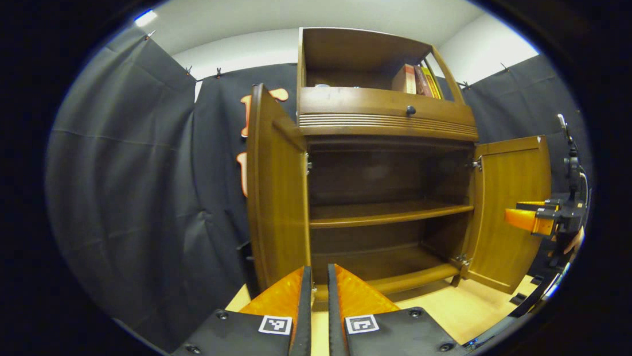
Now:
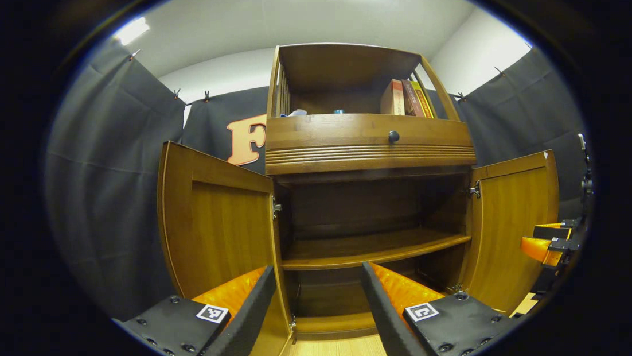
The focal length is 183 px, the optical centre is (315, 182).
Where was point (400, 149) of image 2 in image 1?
[415, 121]
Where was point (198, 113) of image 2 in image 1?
[210, 89]
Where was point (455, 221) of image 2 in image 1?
[458, 193]
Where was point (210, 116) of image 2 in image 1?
[222, 91]
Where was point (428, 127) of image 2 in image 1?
[439, 106]
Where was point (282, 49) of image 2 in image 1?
[305, 30]
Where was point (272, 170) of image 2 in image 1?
[306, 131]
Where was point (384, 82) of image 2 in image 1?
[397, 66]
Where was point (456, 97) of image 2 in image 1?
[461, 85]
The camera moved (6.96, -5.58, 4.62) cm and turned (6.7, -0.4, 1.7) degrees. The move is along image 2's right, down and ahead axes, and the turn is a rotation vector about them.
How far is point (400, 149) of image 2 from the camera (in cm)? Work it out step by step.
In image 1: (415, 121)
Lens distortion: too large to triangulate
Estimated depth ≈ 38.4 cm
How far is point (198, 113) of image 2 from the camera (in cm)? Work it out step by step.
In image 1: (210, 89)
Lens distortion: too large to triangulate
Estimated depth ≈ 99.8 cm
